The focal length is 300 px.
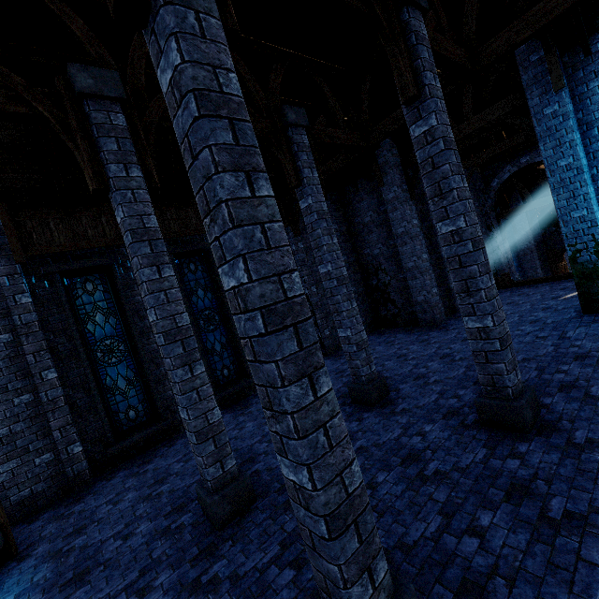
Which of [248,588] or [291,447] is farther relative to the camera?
[248,588]

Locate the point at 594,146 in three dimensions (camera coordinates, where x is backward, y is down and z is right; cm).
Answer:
(-802, -410, 790)

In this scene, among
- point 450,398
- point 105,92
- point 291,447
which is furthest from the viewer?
point 450,398

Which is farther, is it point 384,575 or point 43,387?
point 43,387

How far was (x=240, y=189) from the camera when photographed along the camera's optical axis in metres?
2.21

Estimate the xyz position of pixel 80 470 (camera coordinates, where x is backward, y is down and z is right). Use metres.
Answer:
(-7.42, 4.23, -5.44)

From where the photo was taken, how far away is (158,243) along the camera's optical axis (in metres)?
4.75

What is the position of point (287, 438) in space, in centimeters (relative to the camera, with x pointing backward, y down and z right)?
(-231, 107, -9)

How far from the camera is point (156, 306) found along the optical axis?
181 inches

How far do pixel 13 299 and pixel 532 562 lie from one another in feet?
34.0

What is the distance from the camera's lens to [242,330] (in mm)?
2410

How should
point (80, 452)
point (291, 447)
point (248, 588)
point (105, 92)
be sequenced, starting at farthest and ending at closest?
point (80, 452) → point (105, 92) → point (248, 588) → point (291, 447)

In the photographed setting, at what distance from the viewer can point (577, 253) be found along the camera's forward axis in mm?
8609

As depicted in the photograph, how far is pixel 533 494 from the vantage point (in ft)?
11.9

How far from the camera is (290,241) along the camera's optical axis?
12.7 metres

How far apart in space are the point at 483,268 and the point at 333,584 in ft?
14.7

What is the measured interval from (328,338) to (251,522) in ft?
28.8

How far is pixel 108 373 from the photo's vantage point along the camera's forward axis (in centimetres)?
848

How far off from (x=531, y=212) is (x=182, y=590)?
29.4 m

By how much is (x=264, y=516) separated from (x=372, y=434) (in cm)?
248

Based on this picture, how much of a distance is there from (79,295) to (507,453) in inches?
405

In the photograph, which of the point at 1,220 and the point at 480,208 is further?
the point at 480,208

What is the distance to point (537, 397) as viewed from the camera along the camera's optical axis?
554cm
